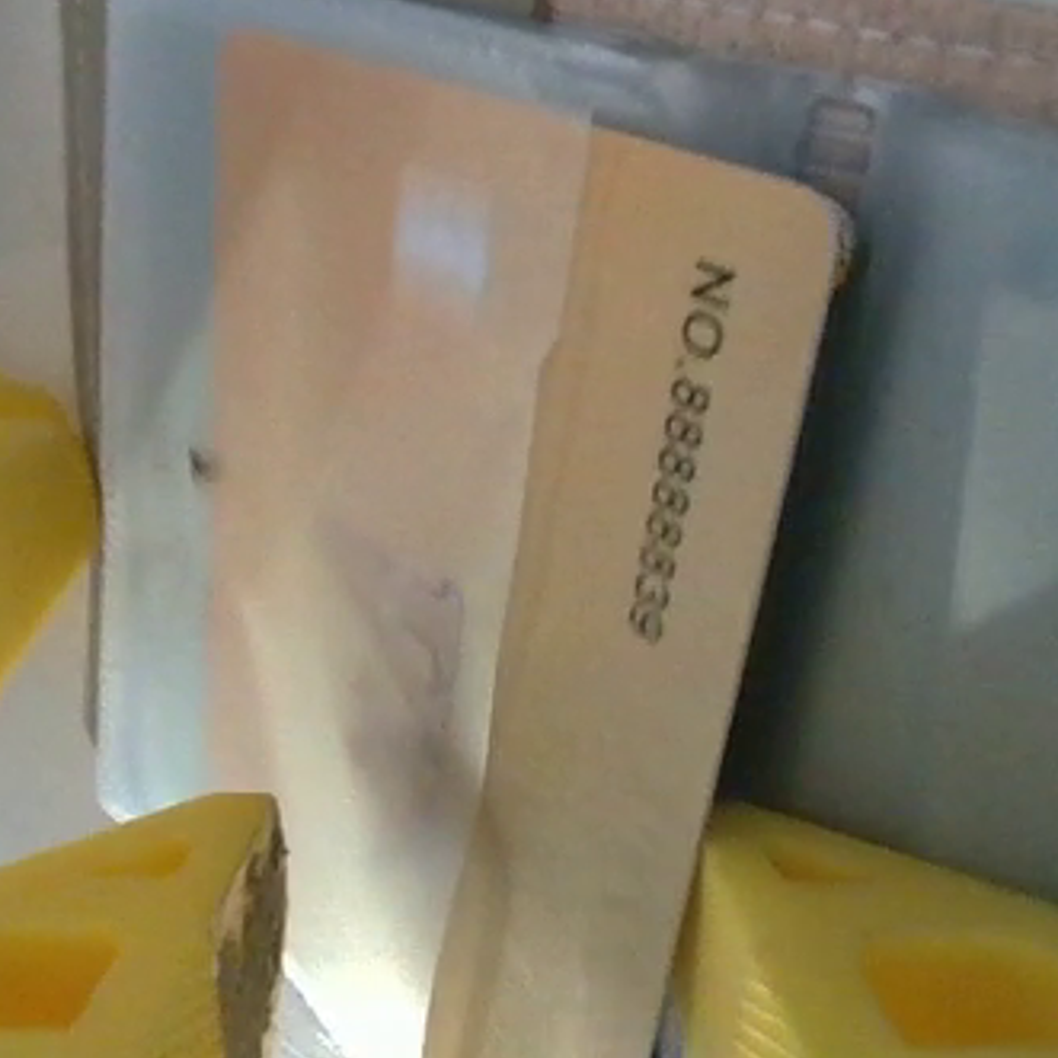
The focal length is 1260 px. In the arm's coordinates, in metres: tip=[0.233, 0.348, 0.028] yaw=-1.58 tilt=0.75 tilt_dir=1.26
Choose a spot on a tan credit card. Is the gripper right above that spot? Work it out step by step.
Tan credit card: pixel (679, 442)
Where the gripper would land: (519, 830)
Offset right in the image ≈ 0.012 m
Offset up in the image ≈ 0.034 m
Image right, in the arm's axes = (cos(yaw), sin(yaw)) = (cos(-1.58), sin(-1.58)) = (-0.009, -1.000)
Image up, in the arm's axes = (-sin(yaw), cos(yaw)) = (1.000, -0.009)
Move = offset right × image right + offset up × image up = 0.012 × (-0.009, -1.000) + 0.034 × (1.000, -0.009) = (0.034, -0.012) m
New position = tip + move = (0.233, 0.348) + (0.034, -0.012) = (0.267, 0.336) m
Length of the move = √(0.034² + (-0.012)²) = 0.036 m
Lined up (within 0.02 m)? 0.036 ≥ 0.02, so no
